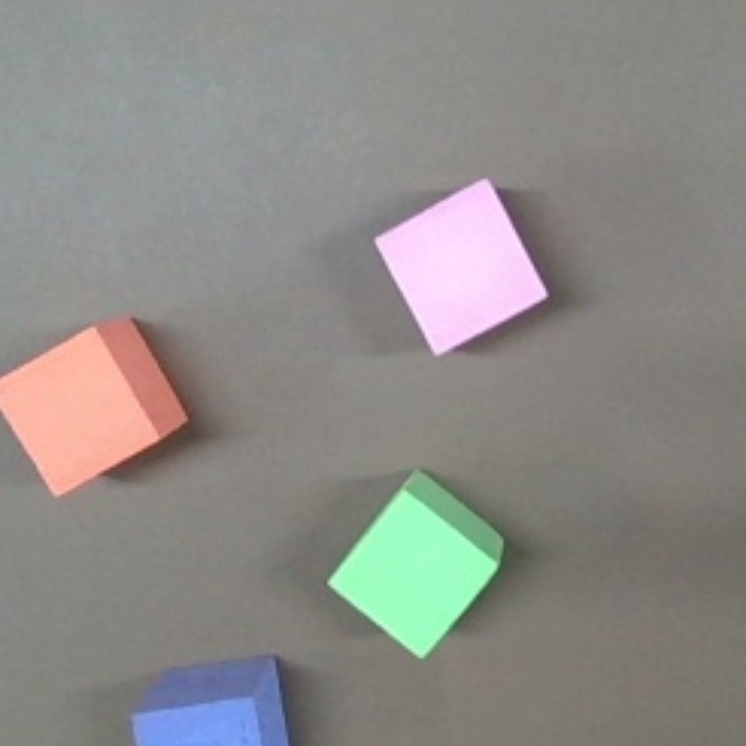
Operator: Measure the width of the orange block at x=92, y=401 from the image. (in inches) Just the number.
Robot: 2.9
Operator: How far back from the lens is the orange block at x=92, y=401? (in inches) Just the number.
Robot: 21.9
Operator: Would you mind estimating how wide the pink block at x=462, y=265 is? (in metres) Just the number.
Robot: 0.059
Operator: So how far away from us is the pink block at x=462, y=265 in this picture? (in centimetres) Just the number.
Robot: 54.6
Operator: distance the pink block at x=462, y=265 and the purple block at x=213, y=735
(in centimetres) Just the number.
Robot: 26.2
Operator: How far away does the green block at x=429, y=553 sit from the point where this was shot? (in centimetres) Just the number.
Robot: 56.7
